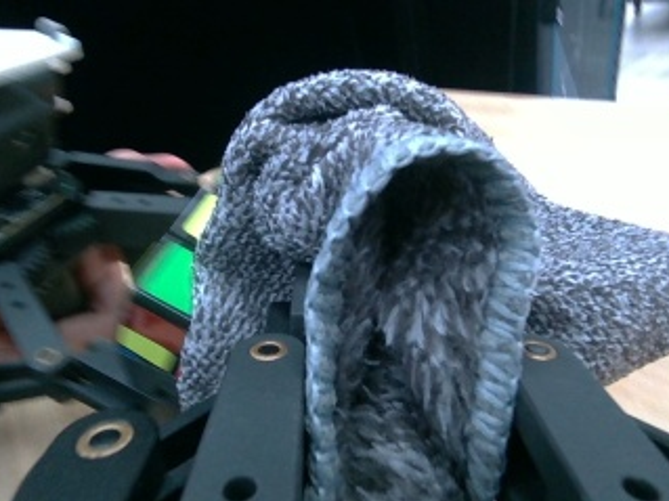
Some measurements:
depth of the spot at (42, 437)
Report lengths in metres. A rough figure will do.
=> About 0.27 metres from the camera.
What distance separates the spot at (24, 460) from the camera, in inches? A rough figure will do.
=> 10 inches, roughly.
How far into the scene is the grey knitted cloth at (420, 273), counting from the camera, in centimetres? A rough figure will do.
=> 8 centimetres, roughly.
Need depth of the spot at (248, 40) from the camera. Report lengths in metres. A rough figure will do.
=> It's 1.12 metres away.
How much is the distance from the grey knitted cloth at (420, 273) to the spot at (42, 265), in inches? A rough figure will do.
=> Somewhere around 6 inches.
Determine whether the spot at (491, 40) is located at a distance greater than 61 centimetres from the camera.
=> Yes.
